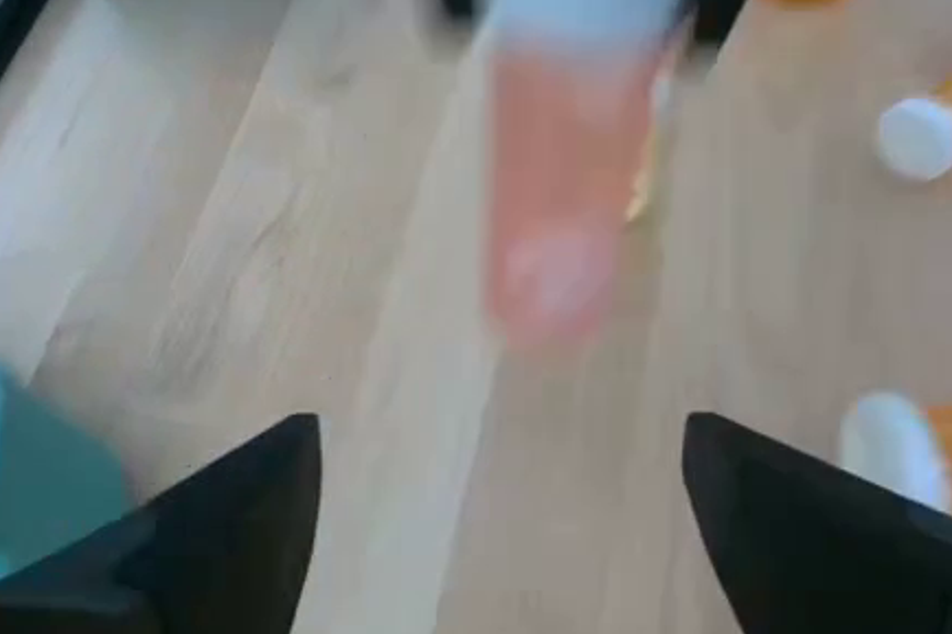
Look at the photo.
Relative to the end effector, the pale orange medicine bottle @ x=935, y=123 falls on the right.
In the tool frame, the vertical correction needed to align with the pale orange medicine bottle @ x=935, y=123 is 0.04 m up.
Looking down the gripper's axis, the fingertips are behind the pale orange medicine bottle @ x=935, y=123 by 0.12 m.
